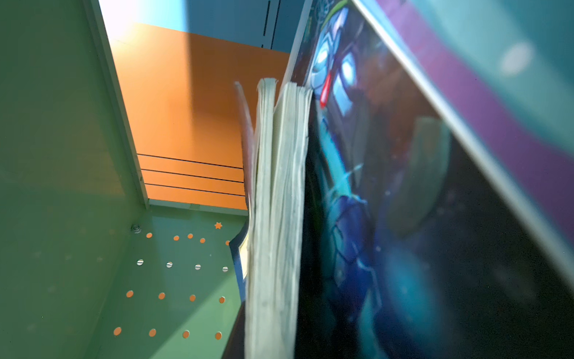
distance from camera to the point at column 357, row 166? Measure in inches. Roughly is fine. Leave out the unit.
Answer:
3
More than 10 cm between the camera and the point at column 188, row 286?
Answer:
Yes.
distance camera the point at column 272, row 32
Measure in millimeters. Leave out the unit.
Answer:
291
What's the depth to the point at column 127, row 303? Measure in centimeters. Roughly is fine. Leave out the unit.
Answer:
22
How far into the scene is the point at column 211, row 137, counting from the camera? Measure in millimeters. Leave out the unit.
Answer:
388
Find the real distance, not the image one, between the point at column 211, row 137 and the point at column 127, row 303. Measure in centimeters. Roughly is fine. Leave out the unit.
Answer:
24
